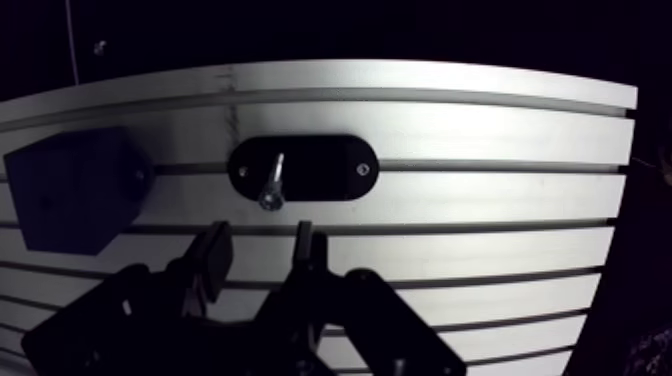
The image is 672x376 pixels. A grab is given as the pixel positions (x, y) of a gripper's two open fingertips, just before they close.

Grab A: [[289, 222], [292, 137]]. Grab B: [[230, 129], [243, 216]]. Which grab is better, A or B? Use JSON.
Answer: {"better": "A", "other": "slips"}

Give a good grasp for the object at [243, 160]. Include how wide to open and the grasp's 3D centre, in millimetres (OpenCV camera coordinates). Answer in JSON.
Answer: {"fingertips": [[296, 225], [297, 133]], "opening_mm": 63, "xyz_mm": [-23, -11, 248]}

